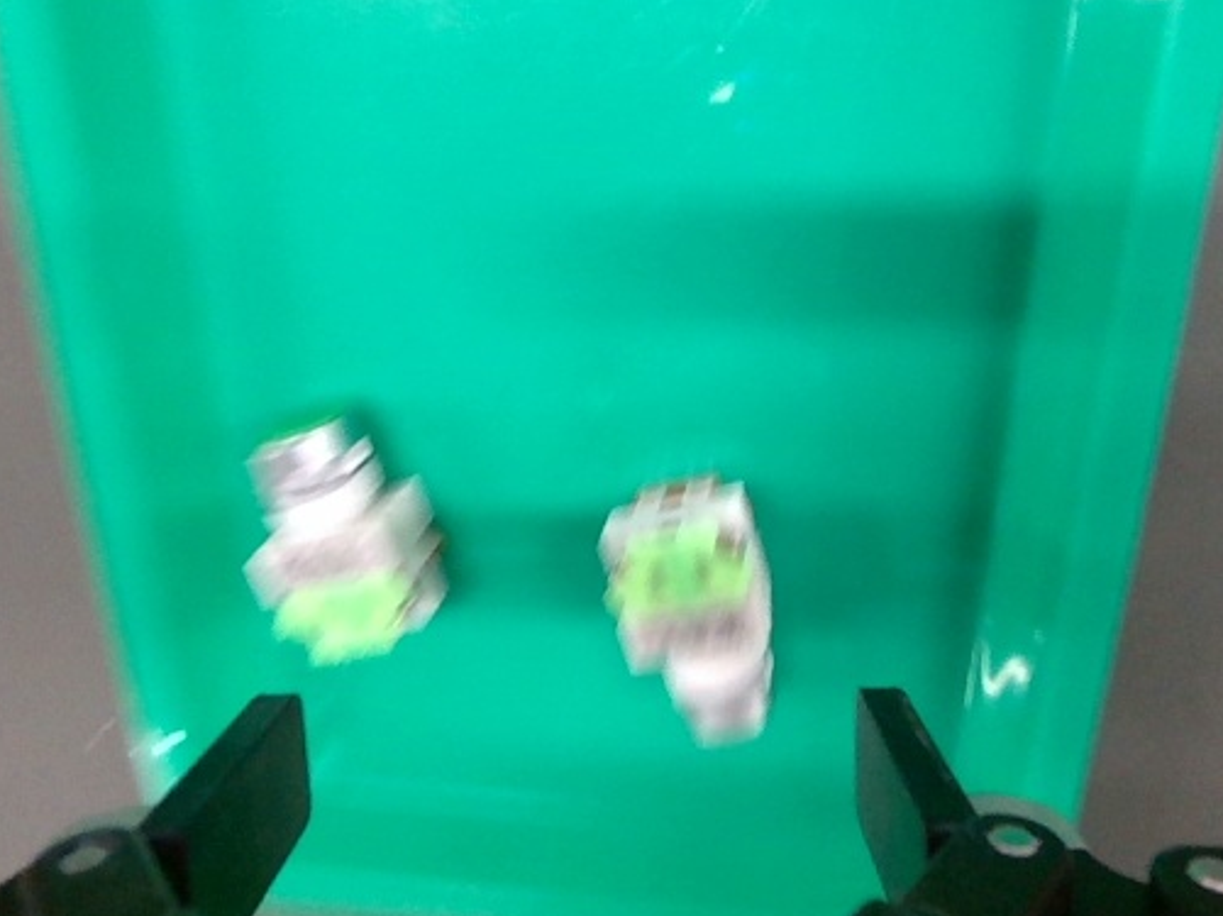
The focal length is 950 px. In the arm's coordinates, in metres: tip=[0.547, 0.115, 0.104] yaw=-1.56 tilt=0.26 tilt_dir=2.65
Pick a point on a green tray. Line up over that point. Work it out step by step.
Green tray: at (613, 142)
Where the gripper would land: (641, 550)
Gap right in the picture ≈ -0.008 m
Gap up in the picture ≈ 0.097 m
Picture right, in the arm's axes = (cos(yaw), sin(yaw)) = (cos(-1.56), sin(-1.56)) = (0.011, -1.000)
Picture up, in the arm's axes = (-sin(yaw), cos(yaw)) = (1.000, 0.011)
Move = gap right × picture right + gap up × picture up = -0.008 × (0.011, -1.000) + 0.097 × (1.000, 0.011) = (0.097, 0.009) m
Goal = tip + move = (0.547, 0.115) + (0.097, 0.009) = (0.644, 0.124) m
Distance to move = √(0.097² + 0.009²) = 0.097 m
Lined up already (within 0.02 m)? 0.097 ≥ 0.02, so no
